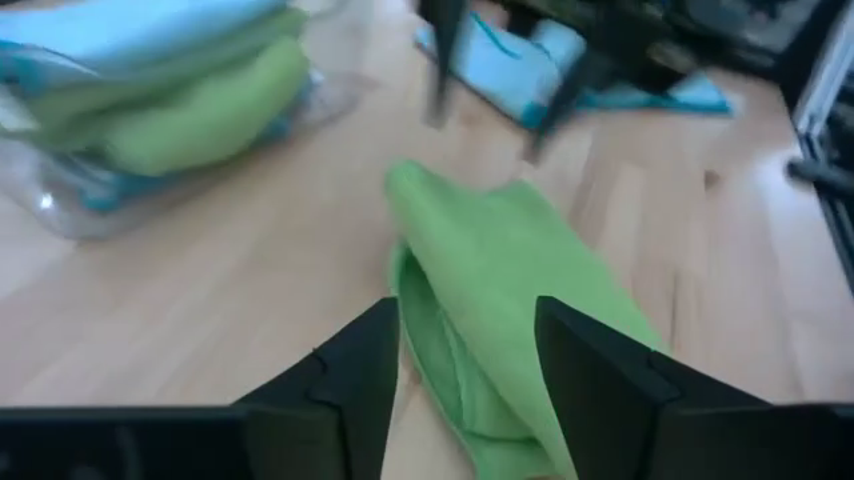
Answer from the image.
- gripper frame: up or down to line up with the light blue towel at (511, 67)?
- up
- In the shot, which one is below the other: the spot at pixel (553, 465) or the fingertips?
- the spot at pixel (553, 465)
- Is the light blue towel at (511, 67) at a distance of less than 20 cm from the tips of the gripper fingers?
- no
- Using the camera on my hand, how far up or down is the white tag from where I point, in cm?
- up 4.2 cm
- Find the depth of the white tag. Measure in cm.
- 18.6 cm
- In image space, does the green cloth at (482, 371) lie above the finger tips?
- no
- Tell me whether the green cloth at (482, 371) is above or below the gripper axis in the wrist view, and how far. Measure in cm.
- down 6.3 cm
